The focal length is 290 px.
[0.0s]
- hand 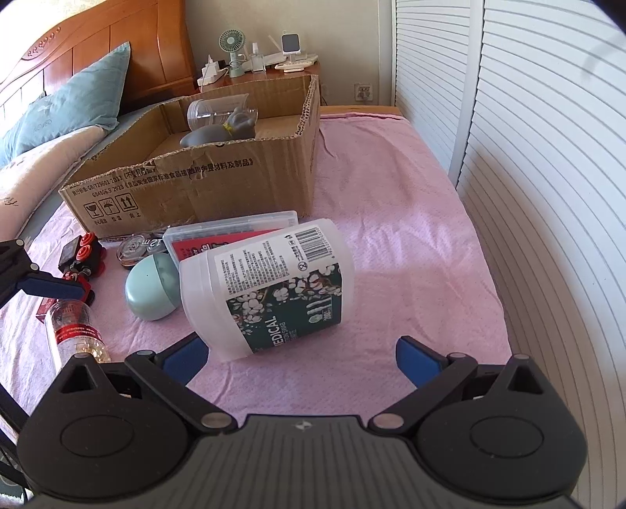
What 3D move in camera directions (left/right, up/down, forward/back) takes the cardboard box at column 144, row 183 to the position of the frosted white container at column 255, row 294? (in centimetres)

11.1 to the right, then 8.3 down, then 7.9 back

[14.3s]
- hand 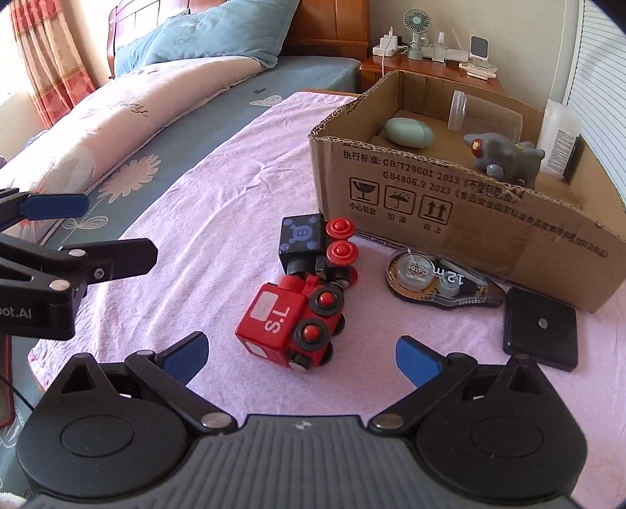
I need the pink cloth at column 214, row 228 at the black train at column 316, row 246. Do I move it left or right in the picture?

right

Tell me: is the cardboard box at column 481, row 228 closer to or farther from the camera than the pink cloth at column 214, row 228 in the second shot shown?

closer

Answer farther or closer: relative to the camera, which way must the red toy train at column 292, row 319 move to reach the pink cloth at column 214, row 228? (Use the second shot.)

farther

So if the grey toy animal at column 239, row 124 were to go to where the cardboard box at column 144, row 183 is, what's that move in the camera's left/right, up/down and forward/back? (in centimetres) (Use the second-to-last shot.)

6.8 to the left, then 7.5 down, then 5.7 back

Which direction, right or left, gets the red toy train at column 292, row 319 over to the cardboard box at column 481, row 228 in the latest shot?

right

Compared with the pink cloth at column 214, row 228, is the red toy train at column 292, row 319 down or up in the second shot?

down

